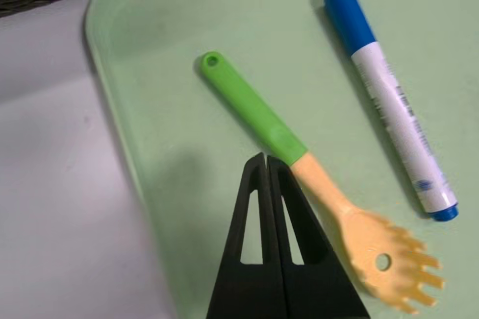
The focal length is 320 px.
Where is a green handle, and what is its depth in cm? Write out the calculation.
Location: (275, 134)
Edge pixels: (204, 55), (297, 158)
Size in pixels = sqrt((297 - 204)**2 + (158 - 55)**2) = 139 px
True size ~ 7.9 cm
Depth = focal length * true size / size in pixels = 320 * 7.9 / 139 = 18.2 cm
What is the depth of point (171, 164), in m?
0.179
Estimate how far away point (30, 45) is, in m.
0.181
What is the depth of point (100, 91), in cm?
18.1
